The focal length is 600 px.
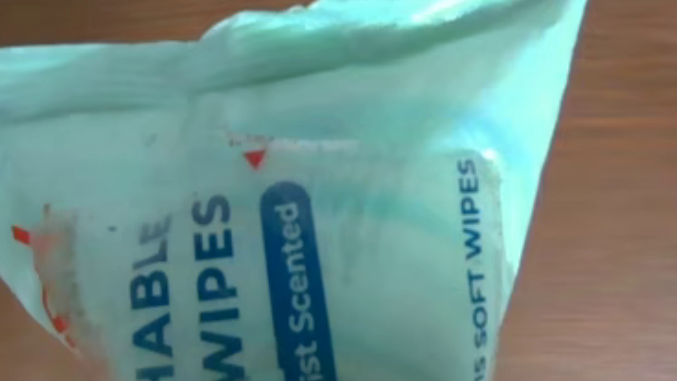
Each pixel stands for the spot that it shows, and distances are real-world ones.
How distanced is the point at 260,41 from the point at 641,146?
0.142 m

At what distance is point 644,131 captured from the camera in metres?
0.221

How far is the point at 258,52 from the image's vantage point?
0.217m

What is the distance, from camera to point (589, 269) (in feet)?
0.721

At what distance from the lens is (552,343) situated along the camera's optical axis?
219mm

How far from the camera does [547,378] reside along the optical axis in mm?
219

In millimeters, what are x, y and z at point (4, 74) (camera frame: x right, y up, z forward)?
(-127, 44, 220)

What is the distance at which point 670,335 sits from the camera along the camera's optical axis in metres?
0.219

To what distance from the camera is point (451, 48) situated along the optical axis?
0.215 m

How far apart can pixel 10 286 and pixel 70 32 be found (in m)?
0.101

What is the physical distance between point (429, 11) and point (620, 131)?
0.081 m

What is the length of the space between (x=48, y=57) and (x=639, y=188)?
223 millimetres

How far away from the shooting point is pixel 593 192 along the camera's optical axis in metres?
0.221

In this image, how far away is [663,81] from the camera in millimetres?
221

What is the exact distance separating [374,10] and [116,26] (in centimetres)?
9.7

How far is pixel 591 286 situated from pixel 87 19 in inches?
8.35

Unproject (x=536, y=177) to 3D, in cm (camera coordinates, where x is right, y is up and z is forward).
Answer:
(7.1, 0.4, 22.0)

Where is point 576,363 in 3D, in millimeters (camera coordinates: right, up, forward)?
(86, -63, 219)
